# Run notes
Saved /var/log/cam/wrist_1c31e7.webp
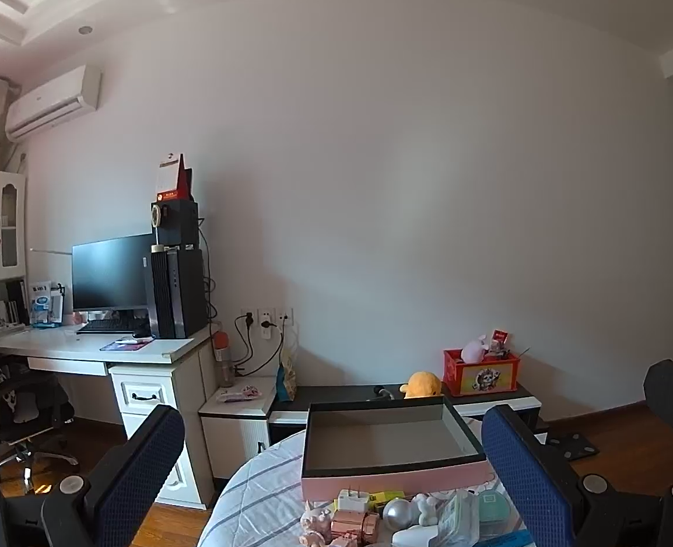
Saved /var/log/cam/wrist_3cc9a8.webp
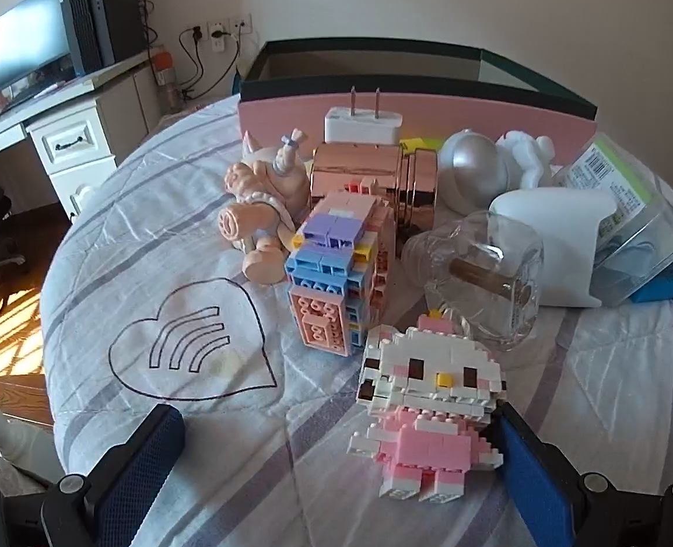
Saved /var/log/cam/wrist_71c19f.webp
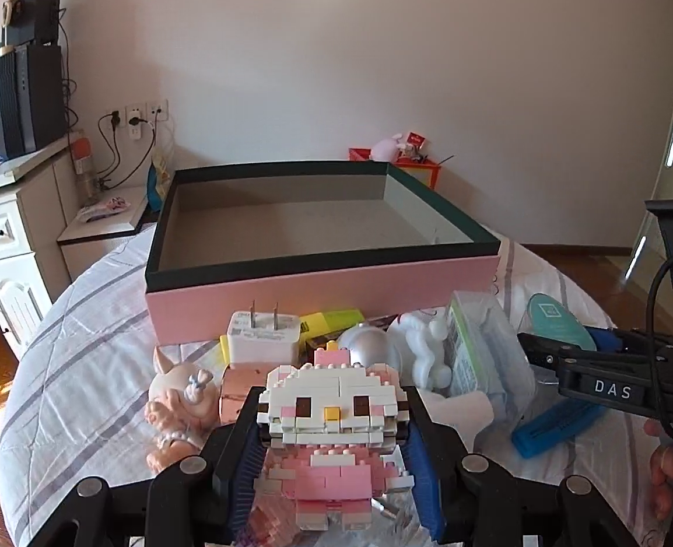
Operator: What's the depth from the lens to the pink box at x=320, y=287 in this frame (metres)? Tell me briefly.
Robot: 0.25 m from the camera.
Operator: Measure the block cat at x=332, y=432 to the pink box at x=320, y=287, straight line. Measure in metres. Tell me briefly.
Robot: 0.16 m
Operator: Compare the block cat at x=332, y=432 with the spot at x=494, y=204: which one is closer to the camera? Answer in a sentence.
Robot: The block cat at x=332, y=432 sits closer.
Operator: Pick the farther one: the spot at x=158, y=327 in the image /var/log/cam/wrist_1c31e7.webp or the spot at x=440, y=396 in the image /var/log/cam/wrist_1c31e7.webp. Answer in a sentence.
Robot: My answer is the spot at x=158, y=327 in the image /var/log/cam/wrist_1c31e7.webp.
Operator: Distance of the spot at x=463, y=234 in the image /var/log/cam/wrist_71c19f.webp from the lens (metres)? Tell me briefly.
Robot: 0.33 m, roughly.
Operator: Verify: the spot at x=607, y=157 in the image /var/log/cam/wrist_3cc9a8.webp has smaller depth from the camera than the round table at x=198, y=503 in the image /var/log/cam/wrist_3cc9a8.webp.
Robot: no
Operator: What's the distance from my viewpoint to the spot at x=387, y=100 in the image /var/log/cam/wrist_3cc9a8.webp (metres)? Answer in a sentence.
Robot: It's roughly 0.21 m from the lens.
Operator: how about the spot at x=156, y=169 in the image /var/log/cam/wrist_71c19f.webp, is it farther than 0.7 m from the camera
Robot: yes
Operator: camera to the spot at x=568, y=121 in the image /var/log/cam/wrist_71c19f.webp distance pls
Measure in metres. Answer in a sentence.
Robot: I'd estimate 1.65 m.
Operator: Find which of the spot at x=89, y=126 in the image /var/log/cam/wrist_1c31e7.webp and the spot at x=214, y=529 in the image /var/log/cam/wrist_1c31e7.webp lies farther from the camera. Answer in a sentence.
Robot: My answer is the spot at x=89, y=126 in the image /var/log/cam/wrist_1c31e7.webp.
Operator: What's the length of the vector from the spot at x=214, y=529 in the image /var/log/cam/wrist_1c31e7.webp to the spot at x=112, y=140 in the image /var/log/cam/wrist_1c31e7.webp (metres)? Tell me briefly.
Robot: Close to 2.07 m.
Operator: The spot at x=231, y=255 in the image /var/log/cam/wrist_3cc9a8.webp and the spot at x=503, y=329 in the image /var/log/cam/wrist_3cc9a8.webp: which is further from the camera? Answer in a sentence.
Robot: The spot at x=231, y=255 in the image /var/log/cam/wrist_3cc9a8.webp is the more distant one.
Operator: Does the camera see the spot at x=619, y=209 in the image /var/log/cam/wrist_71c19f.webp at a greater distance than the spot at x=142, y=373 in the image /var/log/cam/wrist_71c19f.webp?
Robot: yes
